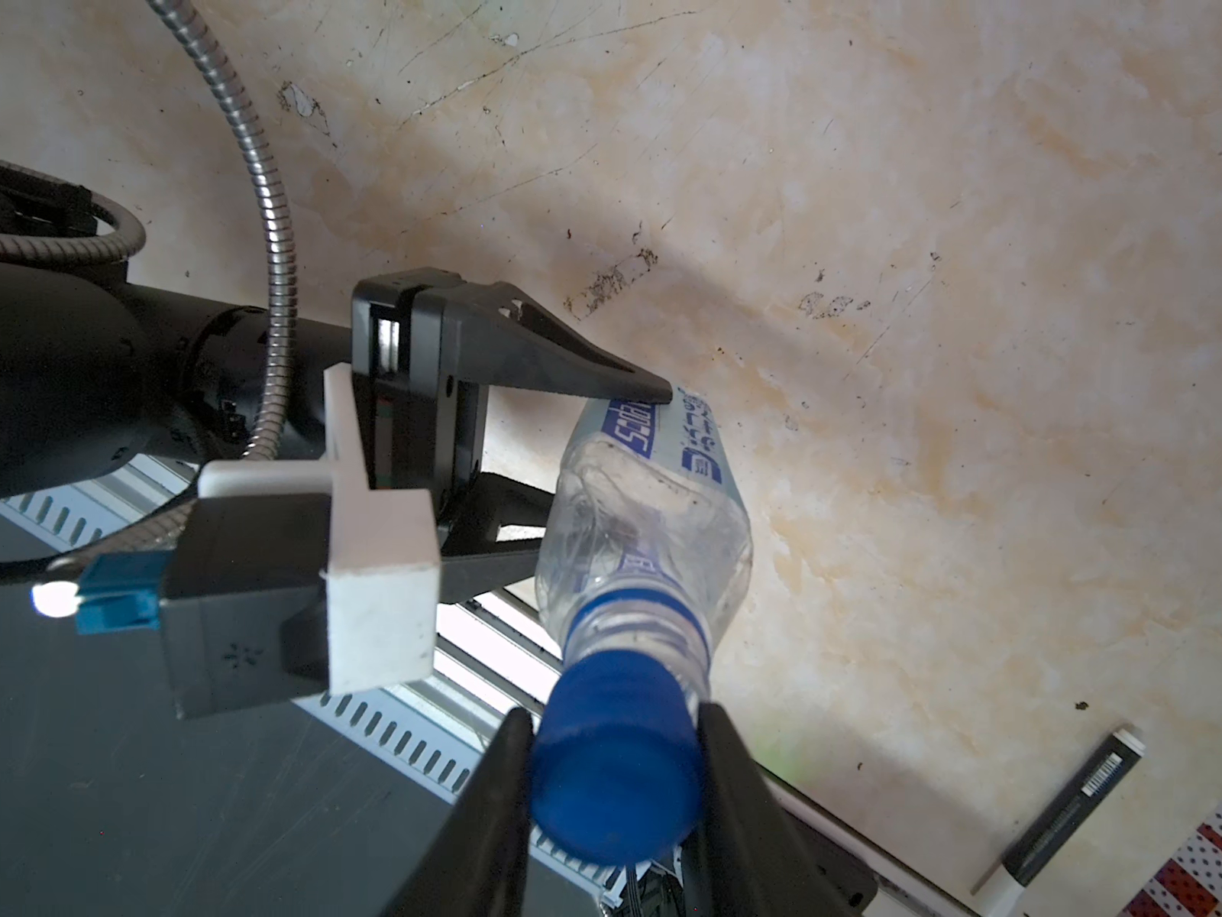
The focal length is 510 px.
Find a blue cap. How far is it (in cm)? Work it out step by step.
Position in the image: (614, 756)
Opposite edges: (531, 754), (702, 761)
Span in the image = sqrt((702 - 531)**2 + (761 - 754)**2) = 171 px
Real span ~ 2.5 cm
Depth = focal length * real span / span in the image = 510 * 2.5 / 171 = 7.5 cm
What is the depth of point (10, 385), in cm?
11.6
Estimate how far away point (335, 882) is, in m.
0.344
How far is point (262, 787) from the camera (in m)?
0.334
